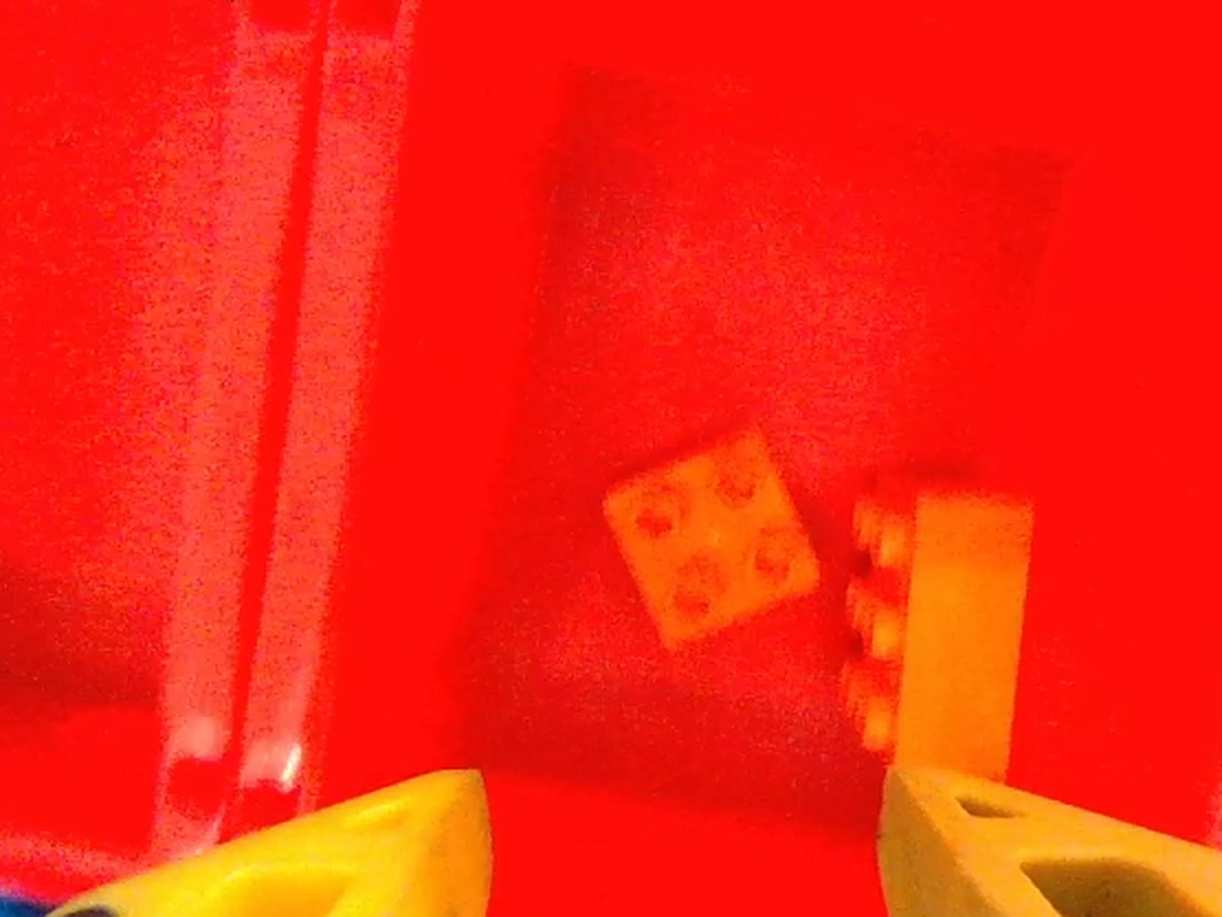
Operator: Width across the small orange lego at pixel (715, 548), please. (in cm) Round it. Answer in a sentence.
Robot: The width of the small orange lego at pixel (715, 548) is 3 centimetres.
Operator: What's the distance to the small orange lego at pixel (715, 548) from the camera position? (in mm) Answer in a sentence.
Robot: Measured from the camera, the small orange lego at pixel (715, 548) is 168 millimetres away.
